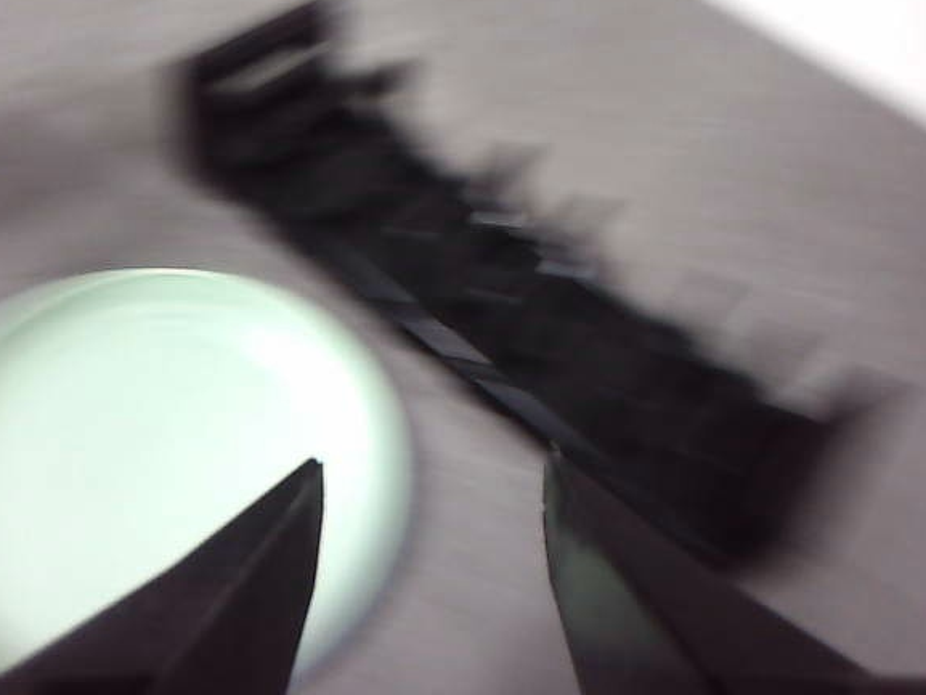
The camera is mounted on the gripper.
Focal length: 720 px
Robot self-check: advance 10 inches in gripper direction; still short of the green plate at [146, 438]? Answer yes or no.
No

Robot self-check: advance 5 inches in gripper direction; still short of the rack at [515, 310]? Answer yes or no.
Yes

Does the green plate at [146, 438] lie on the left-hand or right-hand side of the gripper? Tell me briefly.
The green plate at [146, 438] lies to the gripper's left.

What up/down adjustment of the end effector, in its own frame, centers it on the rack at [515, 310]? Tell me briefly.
You'd move 3.1 inches down.

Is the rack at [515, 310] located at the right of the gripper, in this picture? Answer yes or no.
Yes

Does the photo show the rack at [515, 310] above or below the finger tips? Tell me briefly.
In the photo, the rack at [515, 310] is above the finger tips.

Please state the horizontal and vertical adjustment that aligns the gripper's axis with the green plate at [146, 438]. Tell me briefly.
Move 5.4 inches to the left and 4.4 inches down.

